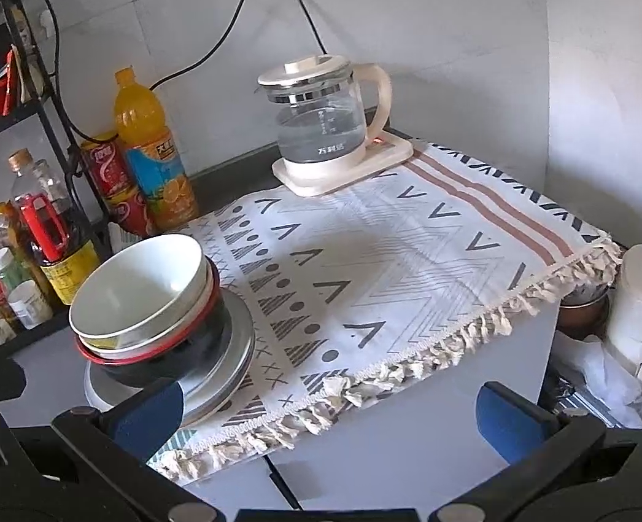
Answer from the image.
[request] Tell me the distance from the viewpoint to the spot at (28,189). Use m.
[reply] Around 0.53m
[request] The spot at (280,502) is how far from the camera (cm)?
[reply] Around 55cm
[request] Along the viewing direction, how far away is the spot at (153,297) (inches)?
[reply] Around 19in
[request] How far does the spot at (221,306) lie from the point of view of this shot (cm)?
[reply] Around 45cm
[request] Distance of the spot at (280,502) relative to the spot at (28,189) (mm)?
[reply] Around 541mm
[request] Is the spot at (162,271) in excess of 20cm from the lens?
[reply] Yes
